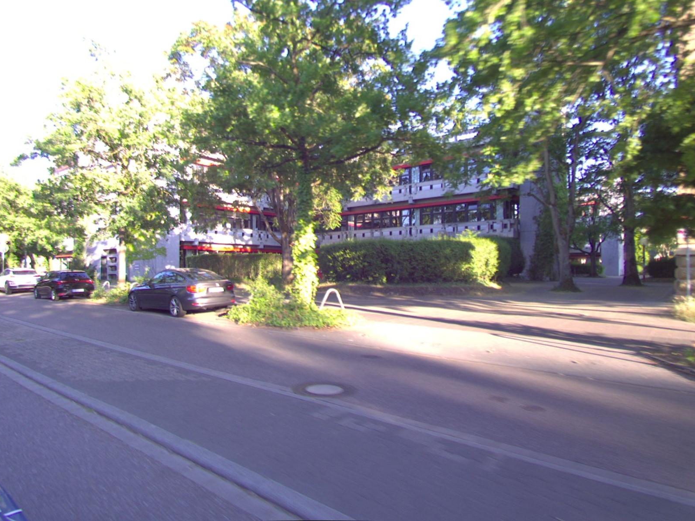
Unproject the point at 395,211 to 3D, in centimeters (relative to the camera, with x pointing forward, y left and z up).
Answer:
(4638, -505, 511)

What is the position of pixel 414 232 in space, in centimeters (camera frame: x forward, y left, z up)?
(4528, -688, 282)

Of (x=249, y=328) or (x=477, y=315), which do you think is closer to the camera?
(x=249, y=328)

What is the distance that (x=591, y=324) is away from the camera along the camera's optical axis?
37.5 ft

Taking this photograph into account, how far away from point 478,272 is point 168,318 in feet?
45.9

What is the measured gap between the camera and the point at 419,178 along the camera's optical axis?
148 ft

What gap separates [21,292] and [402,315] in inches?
979

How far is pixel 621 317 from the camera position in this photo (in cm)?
1253

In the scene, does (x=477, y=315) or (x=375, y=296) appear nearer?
(x=477, y=315)

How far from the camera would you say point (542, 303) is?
17.1 metres

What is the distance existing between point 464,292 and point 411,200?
84.4 ft

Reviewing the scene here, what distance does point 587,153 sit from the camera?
2422 cm

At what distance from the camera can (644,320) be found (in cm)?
1185

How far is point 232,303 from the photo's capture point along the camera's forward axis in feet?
44.7

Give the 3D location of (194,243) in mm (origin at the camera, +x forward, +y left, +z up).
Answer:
(41459, 14911, 1584)

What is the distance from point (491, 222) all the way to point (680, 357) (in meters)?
33.6

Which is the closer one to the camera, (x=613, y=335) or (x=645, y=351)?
(x=645, y=351)

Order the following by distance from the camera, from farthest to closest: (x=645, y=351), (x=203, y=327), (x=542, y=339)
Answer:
(x=203, y=327) → (x=542, y=339) → (x=645, y=351)

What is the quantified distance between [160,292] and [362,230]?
40.6m

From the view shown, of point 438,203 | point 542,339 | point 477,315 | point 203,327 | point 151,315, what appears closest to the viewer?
point 542,339

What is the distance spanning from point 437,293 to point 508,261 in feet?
18.2

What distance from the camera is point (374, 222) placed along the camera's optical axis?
48.4 metres

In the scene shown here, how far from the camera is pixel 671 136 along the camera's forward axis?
36.6ft
